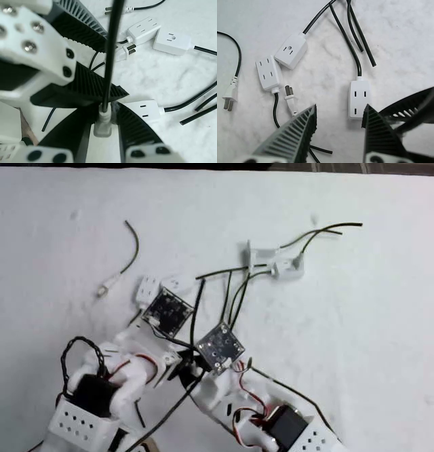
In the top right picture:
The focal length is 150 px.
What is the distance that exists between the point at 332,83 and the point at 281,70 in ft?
0.241

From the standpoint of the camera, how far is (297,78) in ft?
0.684

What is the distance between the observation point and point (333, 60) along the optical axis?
0.206 metres

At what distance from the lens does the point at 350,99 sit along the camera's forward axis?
0.183m

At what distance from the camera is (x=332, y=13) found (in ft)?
0.717

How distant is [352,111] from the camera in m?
0.179

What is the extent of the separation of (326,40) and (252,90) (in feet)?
0.406

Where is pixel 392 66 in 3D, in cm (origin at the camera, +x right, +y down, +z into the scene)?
(8.8, -1.6, 19.4)

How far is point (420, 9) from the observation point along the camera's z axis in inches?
7.99

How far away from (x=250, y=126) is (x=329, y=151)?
0.109 metres

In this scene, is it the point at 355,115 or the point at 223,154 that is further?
the point at 223,154

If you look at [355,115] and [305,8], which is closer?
[355,115]

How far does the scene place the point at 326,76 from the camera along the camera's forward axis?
0.203 metres

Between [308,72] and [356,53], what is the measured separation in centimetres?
6.8

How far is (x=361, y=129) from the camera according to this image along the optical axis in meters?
0.185

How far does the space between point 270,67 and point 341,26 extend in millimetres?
111

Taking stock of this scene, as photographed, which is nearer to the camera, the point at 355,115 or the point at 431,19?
the point at 355,115

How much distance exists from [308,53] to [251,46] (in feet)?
0.293

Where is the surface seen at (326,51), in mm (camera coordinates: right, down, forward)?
(5, -39, 210)

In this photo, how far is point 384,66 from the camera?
196 millimetres

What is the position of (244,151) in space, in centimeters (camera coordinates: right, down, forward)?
(-10.1, 9.4, 20.1)
